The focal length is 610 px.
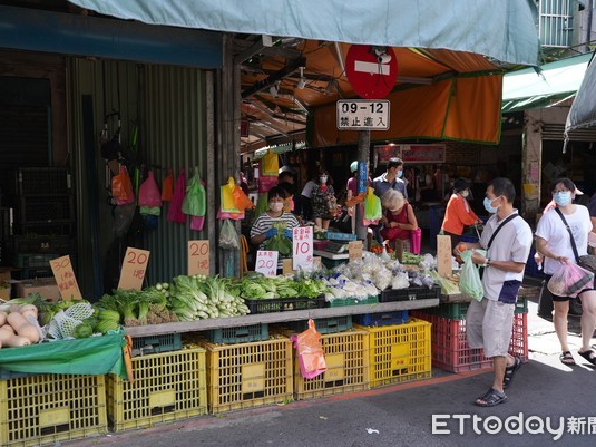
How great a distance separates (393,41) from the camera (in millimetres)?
5196

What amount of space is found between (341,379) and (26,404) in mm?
2728

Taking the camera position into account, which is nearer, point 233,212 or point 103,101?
point 233,212

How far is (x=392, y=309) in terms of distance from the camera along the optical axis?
19.5 ft

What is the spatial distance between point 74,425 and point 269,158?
512 centimetres

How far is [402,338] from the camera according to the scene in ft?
20.0

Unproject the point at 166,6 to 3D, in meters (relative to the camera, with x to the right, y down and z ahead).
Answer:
(-0.93, -1.54, 4.32)

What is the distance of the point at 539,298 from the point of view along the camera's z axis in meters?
9.12

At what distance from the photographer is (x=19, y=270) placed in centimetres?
863

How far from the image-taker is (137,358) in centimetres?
493

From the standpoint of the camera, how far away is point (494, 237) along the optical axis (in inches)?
215

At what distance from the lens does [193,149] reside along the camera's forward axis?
23.9 ft

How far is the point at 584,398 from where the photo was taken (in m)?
5.71

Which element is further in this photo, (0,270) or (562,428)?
(0,270)

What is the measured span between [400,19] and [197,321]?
309cm

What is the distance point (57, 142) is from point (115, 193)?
214cm

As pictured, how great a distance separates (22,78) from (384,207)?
5963 millimetres

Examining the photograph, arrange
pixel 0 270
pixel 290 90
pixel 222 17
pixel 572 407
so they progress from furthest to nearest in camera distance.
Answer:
pixel 290 90 > pixel 0 270 > pixel 572 407 > pixel 222 17

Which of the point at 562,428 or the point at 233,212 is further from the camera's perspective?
the point at 233,212

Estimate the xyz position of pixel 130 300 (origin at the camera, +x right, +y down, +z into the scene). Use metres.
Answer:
(-1.42, 0.65, 5.17)

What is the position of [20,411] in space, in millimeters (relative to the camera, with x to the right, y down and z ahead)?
(-2188, 1485, 4807)

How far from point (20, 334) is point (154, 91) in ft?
15.6

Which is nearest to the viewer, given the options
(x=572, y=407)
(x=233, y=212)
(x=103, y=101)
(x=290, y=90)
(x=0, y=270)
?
(x=572, y=407)
